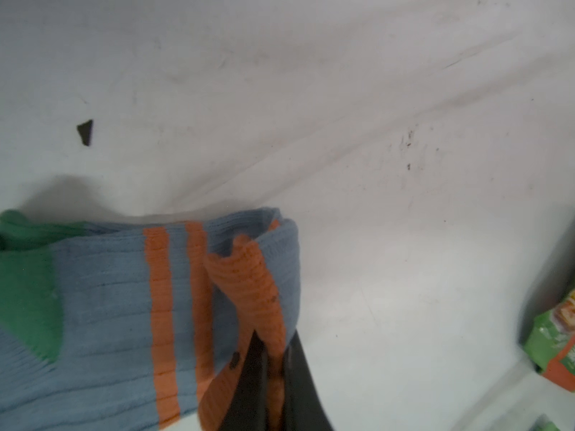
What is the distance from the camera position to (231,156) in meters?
0.12

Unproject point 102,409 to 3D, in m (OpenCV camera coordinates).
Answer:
(-0.079, 0.078, 0.102)

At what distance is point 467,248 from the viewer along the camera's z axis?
186 millimetres

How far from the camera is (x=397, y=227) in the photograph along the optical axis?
0.523 feet

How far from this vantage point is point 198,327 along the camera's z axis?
111 millimetres

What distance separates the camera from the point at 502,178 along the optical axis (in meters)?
0.19

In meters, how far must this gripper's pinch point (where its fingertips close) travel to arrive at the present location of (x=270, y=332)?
0.02

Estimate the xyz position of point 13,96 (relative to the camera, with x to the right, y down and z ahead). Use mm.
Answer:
(-105, -42, 83)

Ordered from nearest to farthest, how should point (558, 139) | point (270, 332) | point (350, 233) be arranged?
point (270, 332)
point (350, 233)
point (558, 139)

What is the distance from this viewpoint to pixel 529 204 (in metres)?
0.21

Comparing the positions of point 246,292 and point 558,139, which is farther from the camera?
point 558,139

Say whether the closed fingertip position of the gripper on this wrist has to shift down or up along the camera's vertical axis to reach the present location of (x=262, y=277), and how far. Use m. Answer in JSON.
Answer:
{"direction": "up", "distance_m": 0.027}

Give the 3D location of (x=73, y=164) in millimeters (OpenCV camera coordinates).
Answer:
(-89, -20, 93)

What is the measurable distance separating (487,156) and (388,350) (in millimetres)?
146

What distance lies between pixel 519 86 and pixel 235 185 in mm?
221

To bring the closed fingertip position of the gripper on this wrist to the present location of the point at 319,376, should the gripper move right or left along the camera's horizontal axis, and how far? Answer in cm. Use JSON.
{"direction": "right", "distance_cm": 2.6}

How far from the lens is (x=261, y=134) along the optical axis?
4.72 inches

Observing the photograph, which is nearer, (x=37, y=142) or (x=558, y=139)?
(x=37, y=142)

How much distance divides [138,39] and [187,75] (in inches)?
0.88

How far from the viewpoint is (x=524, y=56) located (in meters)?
0.18

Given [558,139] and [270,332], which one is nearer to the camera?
[270,332]

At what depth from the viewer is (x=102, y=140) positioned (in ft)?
0.31

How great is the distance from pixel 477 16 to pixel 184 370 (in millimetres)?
263

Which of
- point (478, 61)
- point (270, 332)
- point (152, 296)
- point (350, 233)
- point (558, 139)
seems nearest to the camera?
point (270, 332)

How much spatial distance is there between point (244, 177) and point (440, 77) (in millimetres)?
141

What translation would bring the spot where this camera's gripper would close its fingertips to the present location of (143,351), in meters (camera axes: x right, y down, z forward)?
(-0.056, 0.009, 0.008)
